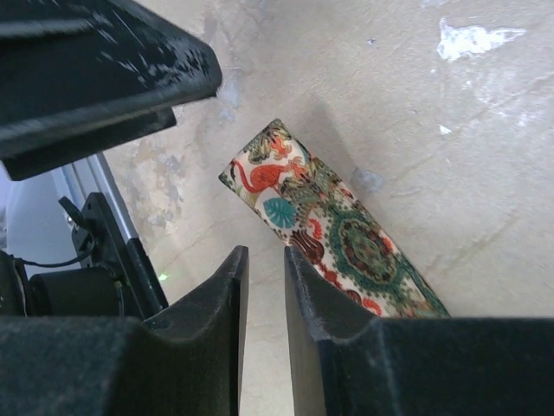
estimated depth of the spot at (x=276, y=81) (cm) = 21.1
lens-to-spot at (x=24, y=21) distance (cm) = 8.4
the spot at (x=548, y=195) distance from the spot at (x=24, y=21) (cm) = 16.3
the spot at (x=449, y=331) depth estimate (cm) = 3.3
